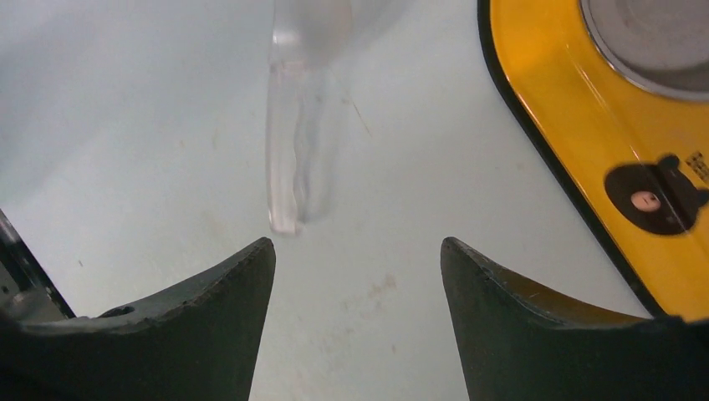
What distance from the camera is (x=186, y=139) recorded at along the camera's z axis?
0.901ft

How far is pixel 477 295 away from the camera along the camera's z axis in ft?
0.336

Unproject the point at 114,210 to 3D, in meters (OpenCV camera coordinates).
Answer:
(-0.201, 0.007, 0.295)

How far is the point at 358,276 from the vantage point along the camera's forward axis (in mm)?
278

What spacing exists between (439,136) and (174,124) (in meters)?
0.199

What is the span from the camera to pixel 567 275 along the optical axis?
0.844 ft

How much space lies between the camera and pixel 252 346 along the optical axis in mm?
119

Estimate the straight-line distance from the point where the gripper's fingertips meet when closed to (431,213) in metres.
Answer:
0.125

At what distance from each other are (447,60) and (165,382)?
0.236 m

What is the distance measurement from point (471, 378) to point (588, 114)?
0.561ft

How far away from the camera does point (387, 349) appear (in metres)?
0.287

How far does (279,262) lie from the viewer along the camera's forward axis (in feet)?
0.933

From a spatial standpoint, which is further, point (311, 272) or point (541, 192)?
point (311, 272)

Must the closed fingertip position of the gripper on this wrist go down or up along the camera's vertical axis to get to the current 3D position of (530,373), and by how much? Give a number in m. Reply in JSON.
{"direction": "down", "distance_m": 0.017}

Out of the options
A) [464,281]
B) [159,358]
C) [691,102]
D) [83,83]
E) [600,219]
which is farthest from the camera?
[83,83]

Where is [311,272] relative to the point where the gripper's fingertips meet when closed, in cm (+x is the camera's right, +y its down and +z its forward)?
(-3.5, 3.8, 13.3)

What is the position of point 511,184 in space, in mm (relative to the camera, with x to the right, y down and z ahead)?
(107, -12, 250)

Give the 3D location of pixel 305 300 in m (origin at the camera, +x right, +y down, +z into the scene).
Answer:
(-0.042, 0.079, 0.288)

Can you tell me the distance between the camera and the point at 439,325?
27.7 centimetres

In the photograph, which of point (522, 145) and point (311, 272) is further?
point (311, 272)

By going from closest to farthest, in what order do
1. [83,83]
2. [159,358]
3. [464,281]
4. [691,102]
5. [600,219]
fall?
[159,358]
[464,281]
[691,102]
[600,219]
[83,83]

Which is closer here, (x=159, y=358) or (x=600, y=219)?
(x=159, y=358)

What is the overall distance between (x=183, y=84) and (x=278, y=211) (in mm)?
118

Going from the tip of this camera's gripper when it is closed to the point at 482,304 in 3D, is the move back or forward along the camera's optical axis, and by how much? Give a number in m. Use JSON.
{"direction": "back", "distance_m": 0.050}

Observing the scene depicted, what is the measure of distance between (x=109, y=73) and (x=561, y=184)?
1.120 feet

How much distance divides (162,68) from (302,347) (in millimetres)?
244

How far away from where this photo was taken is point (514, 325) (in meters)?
0.078
